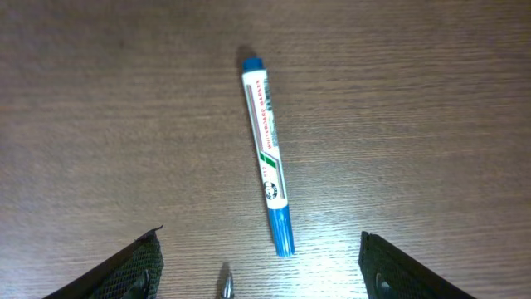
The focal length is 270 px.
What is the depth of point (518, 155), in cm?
21.7
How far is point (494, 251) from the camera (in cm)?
22.9
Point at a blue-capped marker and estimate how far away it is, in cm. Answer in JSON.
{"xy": [255, 73], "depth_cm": 17.2}
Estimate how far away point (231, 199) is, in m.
0.20
